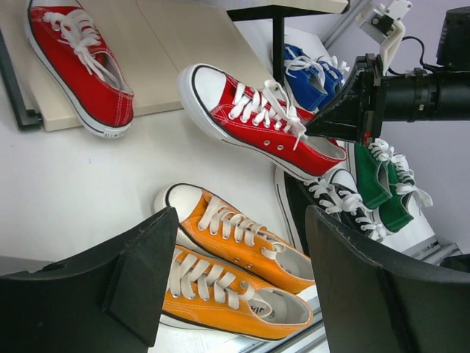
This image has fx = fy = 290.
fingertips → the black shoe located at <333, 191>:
35cm.
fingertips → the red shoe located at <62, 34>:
38cm.
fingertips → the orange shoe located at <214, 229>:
23cm.
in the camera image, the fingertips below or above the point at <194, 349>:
Above.
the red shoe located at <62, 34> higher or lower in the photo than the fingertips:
Higher.
